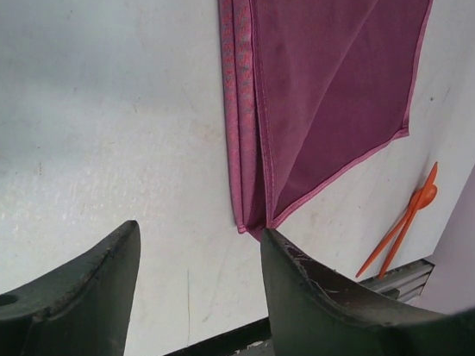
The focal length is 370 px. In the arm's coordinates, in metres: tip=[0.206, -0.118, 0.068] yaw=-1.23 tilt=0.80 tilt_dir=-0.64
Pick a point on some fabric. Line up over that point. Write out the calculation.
Fabric: pixel (321, 39)
Spot straight below the gripper: (122, 184)
Gap right in the picture: about 0.158 m
Gap up in the picture: about 0.062 m
Picture right, in the arm's axes = (cos(yaw), sin(yaw)) = (cos(-1.23), sin(-1.23)) = (0.334, -0.942)
Picture up, in the arm's axes = (-sin(yaw), cos(yaw)) = (0.942, 0.334)
Move = gap right * picture right + gap up * picture up = 0.158 * (0.334, -0.942) + 0.062 * (0.942, 0.334) = (0.111, -0.128) m
Goal = tip + move = (0.206, -0.118) + (0.111, -0.128) = (0.317, -0.246) m
Distance to move = sqrt(0.111^2 + (-0.128)^2) = 0.169 m
Lined up before the move (within 0.02 m)? 0.169 >= 0.02, so no
